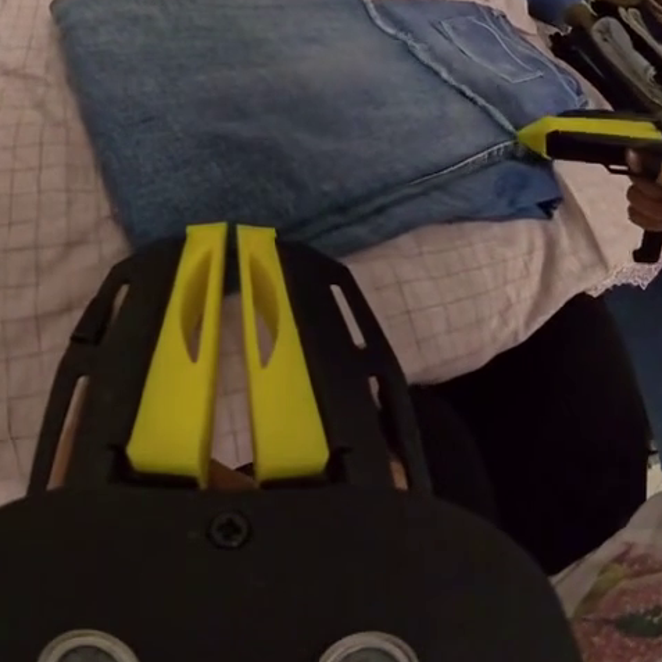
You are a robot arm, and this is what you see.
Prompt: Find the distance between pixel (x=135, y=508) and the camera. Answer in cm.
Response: about 5.3 centimetres

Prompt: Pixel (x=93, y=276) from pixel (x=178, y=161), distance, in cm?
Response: about 11.4 centimetres

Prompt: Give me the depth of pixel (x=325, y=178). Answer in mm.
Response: about 330 millimetres

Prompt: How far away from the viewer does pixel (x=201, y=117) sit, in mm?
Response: about 291 millimetres

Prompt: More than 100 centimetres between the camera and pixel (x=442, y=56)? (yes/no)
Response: no

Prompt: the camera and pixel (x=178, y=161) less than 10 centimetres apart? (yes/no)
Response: no

